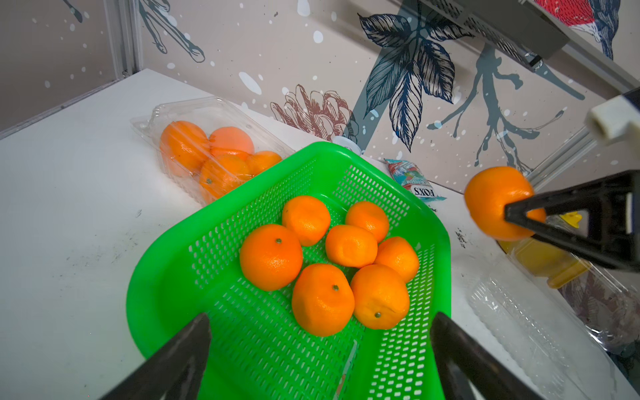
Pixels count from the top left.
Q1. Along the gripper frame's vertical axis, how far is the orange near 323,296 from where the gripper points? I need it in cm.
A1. Down: 11.5 cm

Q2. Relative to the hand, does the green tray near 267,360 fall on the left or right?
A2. Left

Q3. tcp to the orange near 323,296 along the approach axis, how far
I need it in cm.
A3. ~11.1 cm

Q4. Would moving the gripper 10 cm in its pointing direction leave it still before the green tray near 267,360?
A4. Nope

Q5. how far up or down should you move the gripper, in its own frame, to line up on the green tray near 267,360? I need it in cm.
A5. Down: 16.4 cm

